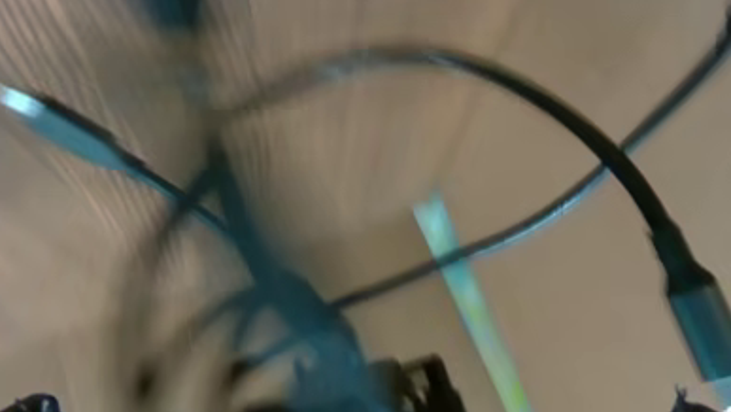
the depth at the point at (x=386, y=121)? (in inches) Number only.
27.7
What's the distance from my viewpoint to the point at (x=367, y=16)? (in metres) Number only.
0.509
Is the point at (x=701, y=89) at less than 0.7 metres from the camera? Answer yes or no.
Yes
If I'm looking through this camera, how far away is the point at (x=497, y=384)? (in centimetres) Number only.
98.2
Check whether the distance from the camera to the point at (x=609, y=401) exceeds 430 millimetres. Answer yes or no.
Yes
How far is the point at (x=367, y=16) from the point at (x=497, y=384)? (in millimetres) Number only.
682
